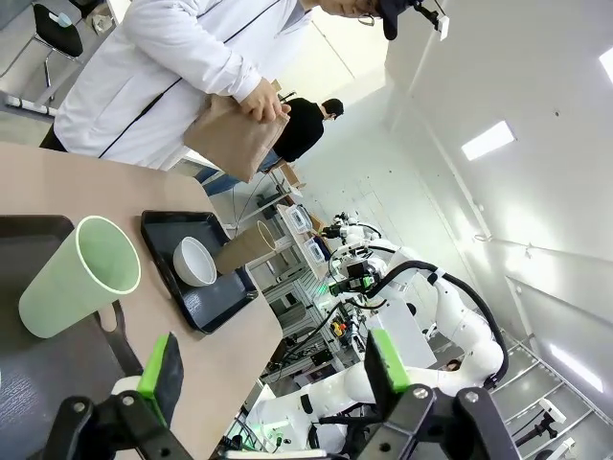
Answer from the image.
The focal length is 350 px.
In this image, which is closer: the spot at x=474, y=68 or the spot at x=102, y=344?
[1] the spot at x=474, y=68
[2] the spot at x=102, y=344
[2]
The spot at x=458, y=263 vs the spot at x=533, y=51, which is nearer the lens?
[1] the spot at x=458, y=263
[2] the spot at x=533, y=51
[2]
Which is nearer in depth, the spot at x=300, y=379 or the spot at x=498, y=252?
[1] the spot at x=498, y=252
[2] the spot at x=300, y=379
[2]
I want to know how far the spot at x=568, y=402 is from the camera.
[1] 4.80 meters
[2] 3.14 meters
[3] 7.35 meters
[2]
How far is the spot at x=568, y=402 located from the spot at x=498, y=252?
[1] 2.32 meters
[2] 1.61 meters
[1]
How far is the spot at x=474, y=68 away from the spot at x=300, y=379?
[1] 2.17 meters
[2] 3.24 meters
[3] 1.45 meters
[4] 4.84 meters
[2]
